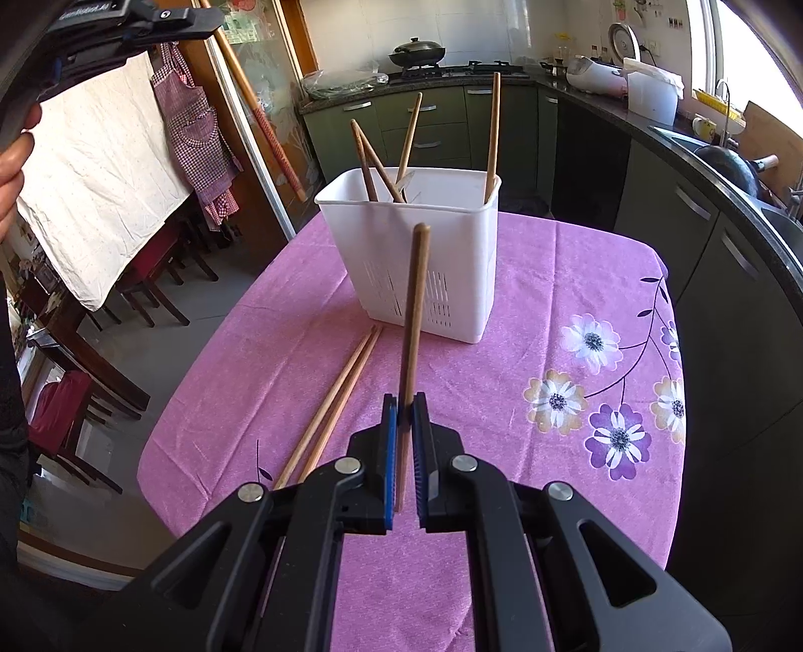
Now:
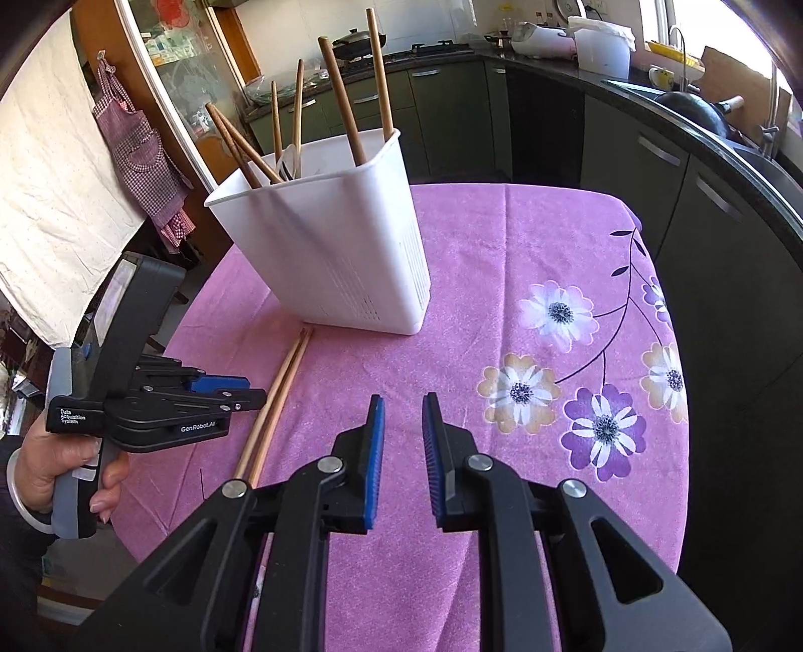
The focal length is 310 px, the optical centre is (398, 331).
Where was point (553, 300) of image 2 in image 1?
[589, 330]
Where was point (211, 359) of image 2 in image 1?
[275, 340]
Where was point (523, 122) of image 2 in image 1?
[568, 153]
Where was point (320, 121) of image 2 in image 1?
[374, 123]
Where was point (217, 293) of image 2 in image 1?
[280, 279]
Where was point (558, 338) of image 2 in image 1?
[590, 362]
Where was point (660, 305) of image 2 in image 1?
[674, 345]
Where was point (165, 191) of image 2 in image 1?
[215, 169]
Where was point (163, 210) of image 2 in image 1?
[211, 187]
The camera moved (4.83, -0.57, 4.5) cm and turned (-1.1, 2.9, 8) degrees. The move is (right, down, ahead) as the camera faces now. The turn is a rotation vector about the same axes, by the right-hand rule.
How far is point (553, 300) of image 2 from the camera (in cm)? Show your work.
In image 1: (589, 330)
Lens distortion: too large to triangulate
Depth ≈ 24.9 cm
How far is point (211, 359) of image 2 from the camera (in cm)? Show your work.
In image 1: (275, 340)
Lens distortion: too large to triangulate
Depth ≈ 31.0 cm
